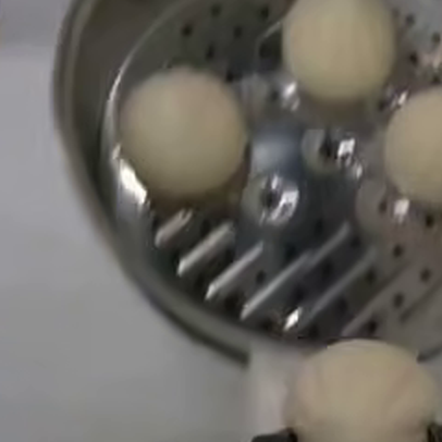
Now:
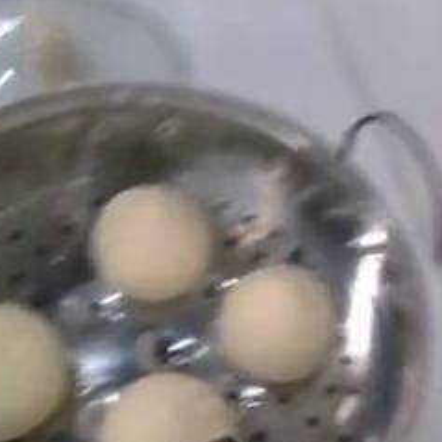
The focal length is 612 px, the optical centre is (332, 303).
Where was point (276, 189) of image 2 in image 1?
out of view
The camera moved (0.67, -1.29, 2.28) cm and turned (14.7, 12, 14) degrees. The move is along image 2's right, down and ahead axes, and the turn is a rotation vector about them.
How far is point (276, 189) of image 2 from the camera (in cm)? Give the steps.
In image 1: out of view, so can't triangulate
Estimated depth ~ 41.4 cm
